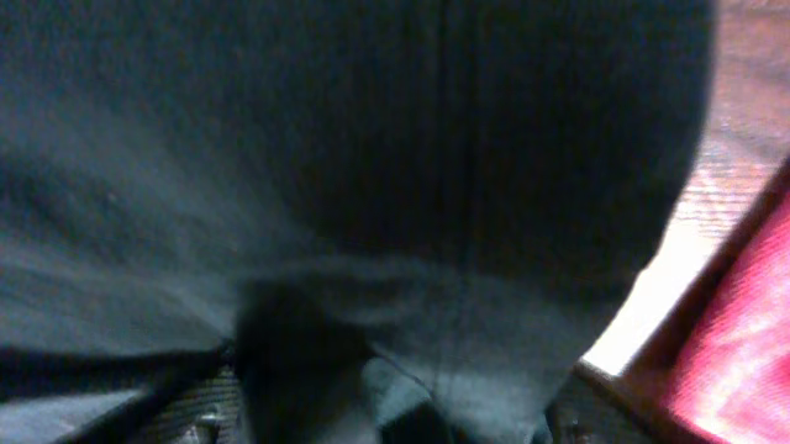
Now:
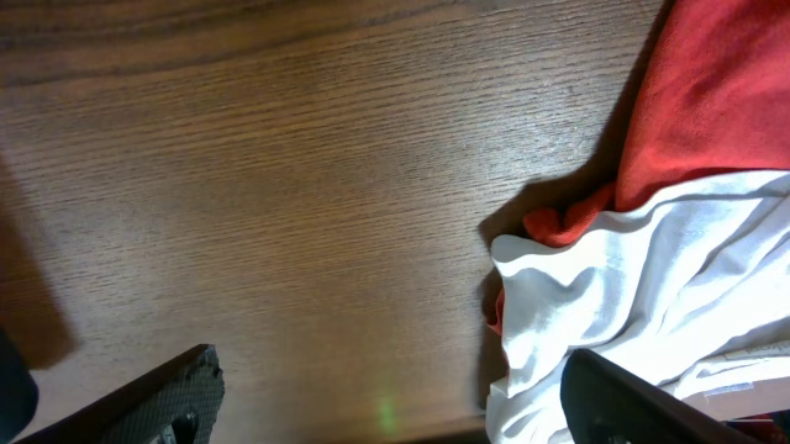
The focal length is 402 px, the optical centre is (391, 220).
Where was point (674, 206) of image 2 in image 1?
out of view
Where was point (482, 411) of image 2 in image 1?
out of view
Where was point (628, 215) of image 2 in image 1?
out of view
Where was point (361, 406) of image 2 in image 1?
out of view
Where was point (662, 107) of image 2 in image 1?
[733, 370]
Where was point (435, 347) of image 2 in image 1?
out of view
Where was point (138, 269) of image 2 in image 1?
out of view
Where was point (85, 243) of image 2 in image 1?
out of view
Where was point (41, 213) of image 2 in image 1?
out of view
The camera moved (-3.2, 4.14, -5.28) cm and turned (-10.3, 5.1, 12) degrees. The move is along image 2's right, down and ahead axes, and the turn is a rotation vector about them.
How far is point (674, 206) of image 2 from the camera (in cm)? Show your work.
In image 1: out of view, so can't triangulate
Depth by eye ~ 16.3 cm
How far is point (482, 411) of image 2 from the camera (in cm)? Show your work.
In image 1: out of view, so can't triangulate
Depth by eye ~ 29.3 cm
